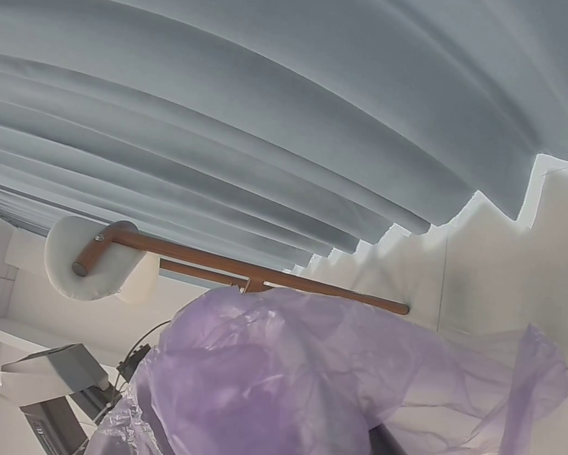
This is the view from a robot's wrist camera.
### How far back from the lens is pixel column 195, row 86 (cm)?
Approx. 45.1 centimeters.

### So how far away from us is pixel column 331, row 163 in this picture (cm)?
Approx. 53.2 centimeters.

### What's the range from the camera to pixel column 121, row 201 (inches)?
Approx. 40.7 inches.

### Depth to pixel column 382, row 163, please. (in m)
Approx. 0.521 meters.

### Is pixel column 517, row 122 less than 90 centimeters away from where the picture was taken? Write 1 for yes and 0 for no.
1

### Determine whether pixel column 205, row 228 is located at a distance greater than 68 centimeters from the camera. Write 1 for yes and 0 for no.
1

